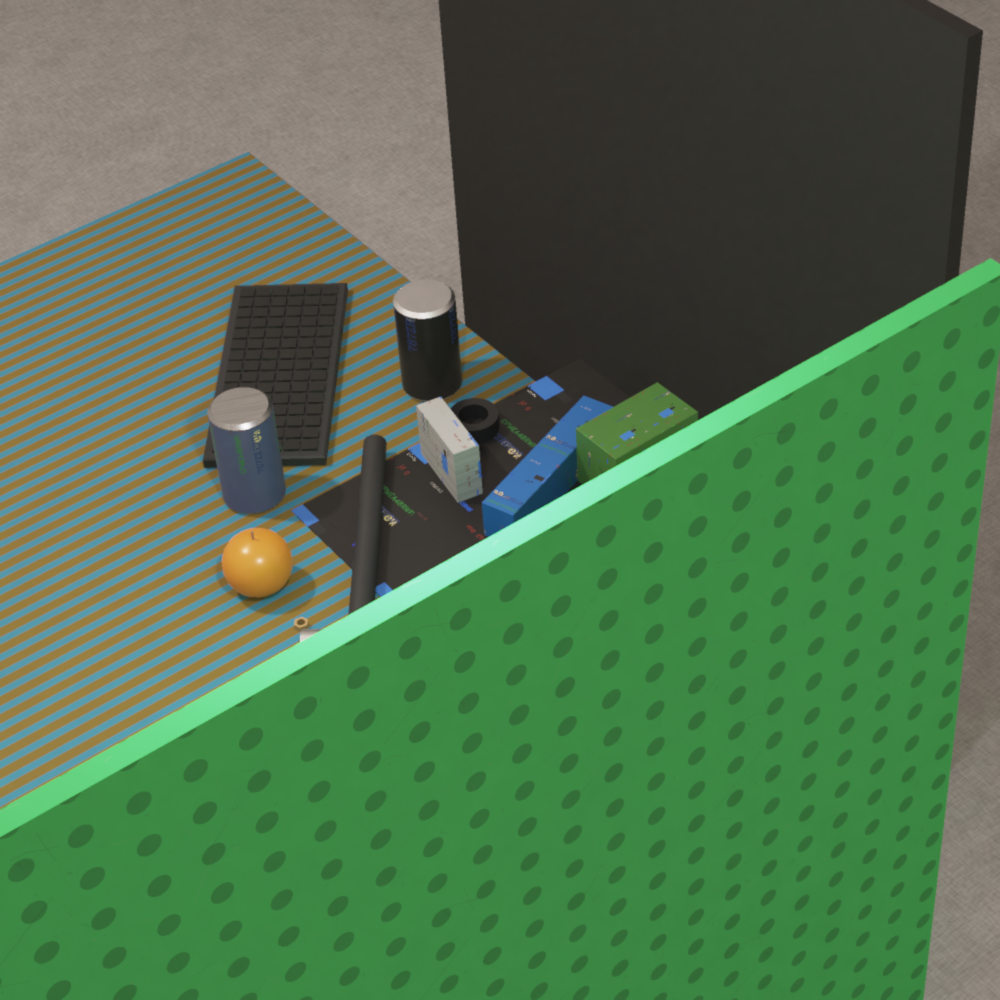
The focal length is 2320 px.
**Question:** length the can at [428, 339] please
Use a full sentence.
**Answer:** From one end to the other, the can at [428, 339] is roughly 0.13 m.

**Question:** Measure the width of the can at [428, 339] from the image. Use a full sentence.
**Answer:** The can at [428, 339] is roughly 0.06 m across.

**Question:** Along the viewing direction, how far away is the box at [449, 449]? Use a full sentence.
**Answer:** In camera coordinates, the box at [449, 449] has a depth of 2.35 m.

